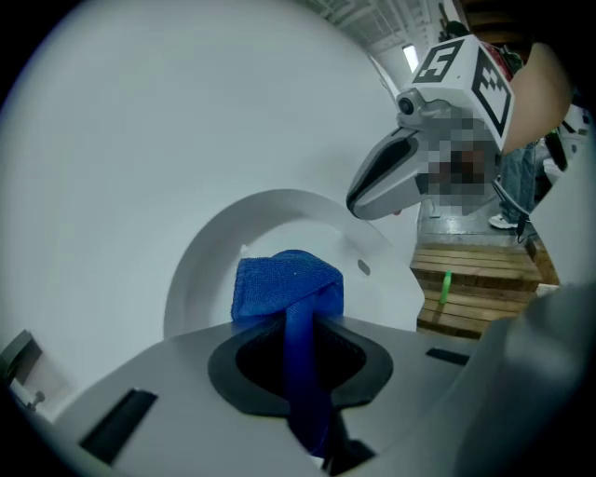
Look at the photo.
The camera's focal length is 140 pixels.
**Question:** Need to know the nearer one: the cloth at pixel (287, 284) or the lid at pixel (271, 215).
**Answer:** the cloth

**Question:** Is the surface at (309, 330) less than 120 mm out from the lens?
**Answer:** yes

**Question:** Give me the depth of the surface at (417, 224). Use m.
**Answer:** approximately 1.028 m

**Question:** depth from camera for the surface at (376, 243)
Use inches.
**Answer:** approximately 9.4 in

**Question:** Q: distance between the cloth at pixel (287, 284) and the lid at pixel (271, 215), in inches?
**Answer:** approximately 3.7 in

